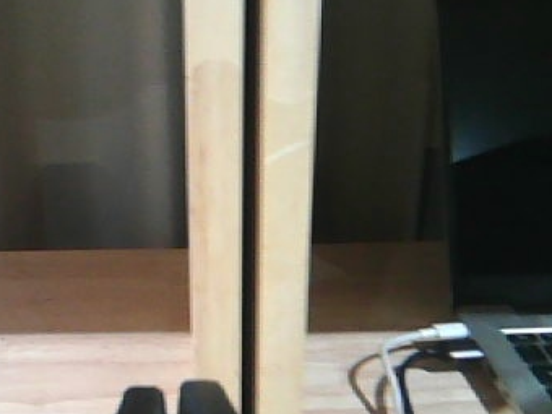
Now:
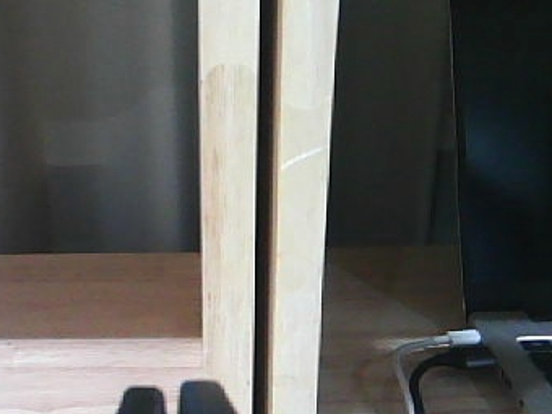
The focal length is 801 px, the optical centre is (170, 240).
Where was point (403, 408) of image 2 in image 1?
[391, 400]
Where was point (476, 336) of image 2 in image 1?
[463, 329]
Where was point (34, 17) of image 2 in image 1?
[27, 15]
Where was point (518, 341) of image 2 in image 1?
[504, 334]
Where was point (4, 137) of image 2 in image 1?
out of view
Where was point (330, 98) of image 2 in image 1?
[314, 93]
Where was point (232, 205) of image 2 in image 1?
[219, 198]
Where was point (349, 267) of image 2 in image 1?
[339, 262]
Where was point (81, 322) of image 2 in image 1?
[74, 317]
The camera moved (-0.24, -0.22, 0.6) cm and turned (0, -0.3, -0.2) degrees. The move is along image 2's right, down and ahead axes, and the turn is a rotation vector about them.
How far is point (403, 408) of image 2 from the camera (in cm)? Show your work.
Same point in image 1: (391, 400)
Lens distortion: small
Corrected for the turn = (391, 400) rotated by (0, 0.3, 0.2) degrees = (395, 401)
Parallax in x = 395 - 403 = -8 px, too small to triangulate
Depth ≈ 41.6 cm
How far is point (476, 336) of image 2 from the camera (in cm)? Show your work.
Same point in image 1: (463, 329)
Lens distortion: small
Corrected for the turn = (463, 329) rotated by (0, 0.3, 0.2) degrees = (467, 330)
Parallax in x = 467 - 476 = -9 px, too small to triangulate
Depth ≈ 45.1 cm
